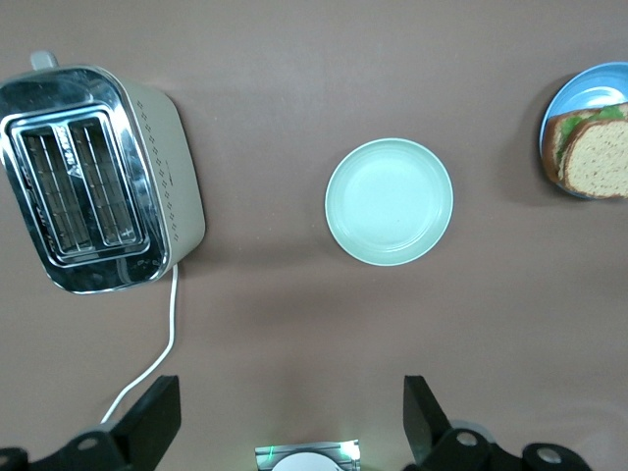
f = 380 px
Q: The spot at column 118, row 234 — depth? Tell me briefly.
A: Looks like 17.3 inches.
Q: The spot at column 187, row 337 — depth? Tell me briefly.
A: Looks like 26.1 inches.
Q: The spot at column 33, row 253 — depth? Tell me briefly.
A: Looks like 24.4 inches.
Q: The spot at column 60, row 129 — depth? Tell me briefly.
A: Looks like 15.7 inches.
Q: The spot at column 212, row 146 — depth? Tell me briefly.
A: Looks like 23.1 inches.
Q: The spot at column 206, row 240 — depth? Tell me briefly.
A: Looks like 24.4 inches.
